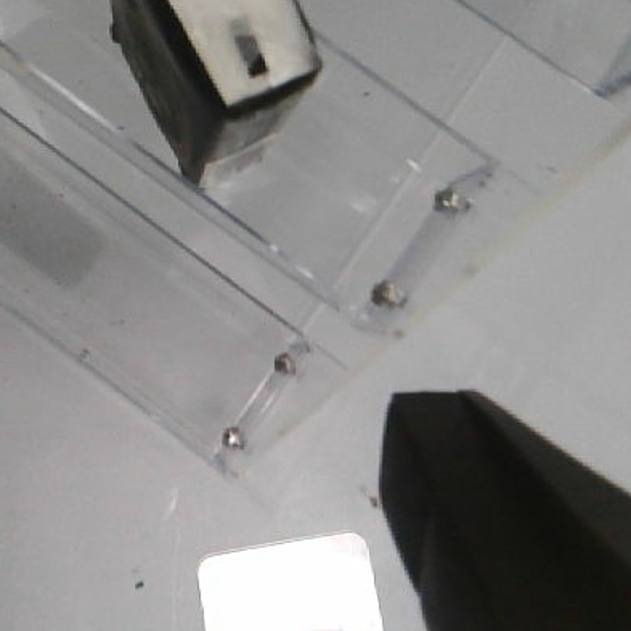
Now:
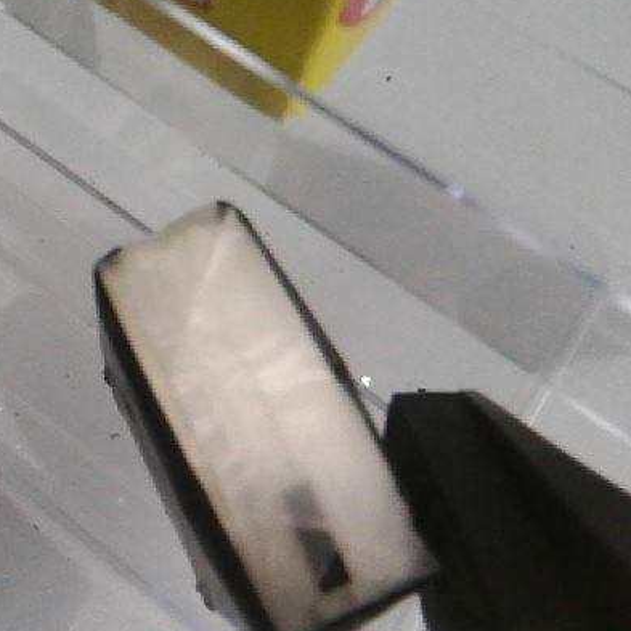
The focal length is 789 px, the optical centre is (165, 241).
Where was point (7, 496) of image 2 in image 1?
[36, 176]
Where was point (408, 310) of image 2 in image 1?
[365, 30]
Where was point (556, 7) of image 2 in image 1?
out of view
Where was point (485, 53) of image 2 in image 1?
out of view
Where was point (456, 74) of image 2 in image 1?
out of view
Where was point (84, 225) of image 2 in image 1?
out of view
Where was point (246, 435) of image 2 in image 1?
out of view
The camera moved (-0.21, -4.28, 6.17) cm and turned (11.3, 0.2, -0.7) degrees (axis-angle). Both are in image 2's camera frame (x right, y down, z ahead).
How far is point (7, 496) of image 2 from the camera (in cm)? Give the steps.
Match in image 1: (36, 176)
Lens distortion: small
With the camera's turn undone = (36, 176) rotated by (-11.3, -0.2, 0.7) degrees = (33, 331)
Shift in y = 331 − 496 = -165 px
Pixels from centre = 331 − 241 = 90 px
Depth = (focal length × move down − pixels from centre × move ahead) / shift = (789 × (-4.28) − 90 × 6.17) / (-165) = (-3376.92 − 555.3) / (-165) = -3932.22 / (-165) = 23.8 cm
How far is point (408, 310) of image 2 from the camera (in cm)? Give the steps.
Match in image 1: (365, 30)
Lens distortion: small
With the camera's turn undone = (365, 30) rotated by (-11.3, -0.2, 0.7) degrees = (357, 193)
Shift in y = 193 − 310 = -117 px
Pixels from centre = 193 − 241 = -48 px
Depth = (focal length × move down − pixels from centre × move ahead) / shift = (789 × (-4.28) − (-48) × 6.17) / (-117) = (-3376.92 − (-296.16)) / (-117) = -3080.76 / (-117) = 26.3 cm
